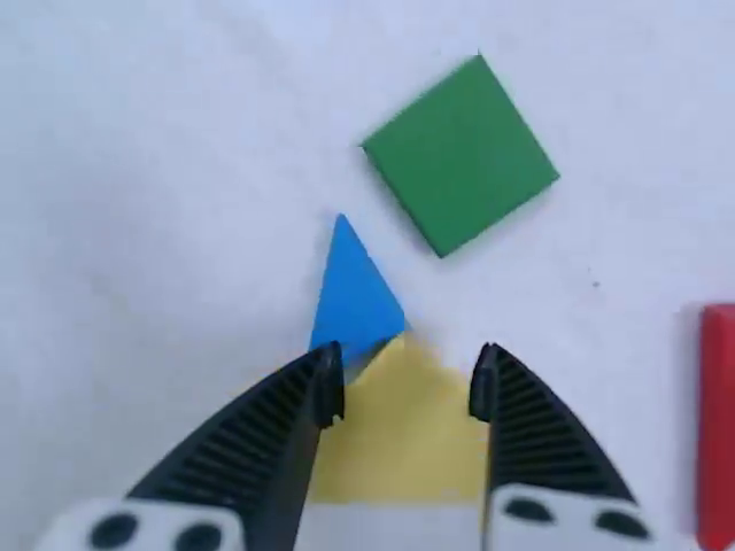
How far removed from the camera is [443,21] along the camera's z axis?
123mm

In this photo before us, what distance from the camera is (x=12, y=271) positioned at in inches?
6.09

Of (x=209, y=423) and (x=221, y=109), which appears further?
(x=221, y=109)

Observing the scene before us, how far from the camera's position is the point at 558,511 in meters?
0.07

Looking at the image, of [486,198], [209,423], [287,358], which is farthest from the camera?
[287,358]

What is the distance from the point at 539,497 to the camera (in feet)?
0.25

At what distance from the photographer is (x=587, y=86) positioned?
12.2 cm

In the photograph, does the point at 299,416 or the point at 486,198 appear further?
the point at 486,198

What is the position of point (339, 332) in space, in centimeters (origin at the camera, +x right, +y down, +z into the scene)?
(-1.1, 1.5, 13.6)

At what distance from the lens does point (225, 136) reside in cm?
13.6

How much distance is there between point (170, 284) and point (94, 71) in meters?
0.06

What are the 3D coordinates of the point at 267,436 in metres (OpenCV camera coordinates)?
(-0.020, 0.029, 0.092)

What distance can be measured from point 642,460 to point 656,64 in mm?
102

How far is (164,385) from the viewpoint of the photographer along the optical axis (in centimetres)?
15.7

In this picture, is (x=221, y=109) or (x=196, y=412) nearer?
(x=221, y=109)

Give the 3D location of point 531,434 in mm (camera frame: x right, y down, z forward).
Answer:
(26, 28, 91)

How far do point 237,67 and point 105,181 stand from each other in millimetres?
50

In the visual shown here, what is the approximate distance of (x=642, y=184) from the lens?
0.412 feet

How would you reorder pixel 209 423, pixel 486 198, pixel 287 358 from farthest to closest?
pixel 287 358 → pixel 486 198 → pixel 209 423

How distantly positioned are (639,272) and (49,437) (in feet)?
0.60

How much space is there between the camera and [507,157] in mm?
120

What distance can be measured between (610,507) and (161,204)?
12.8cm

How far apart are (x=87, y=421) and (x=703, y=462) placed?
0.18 meters
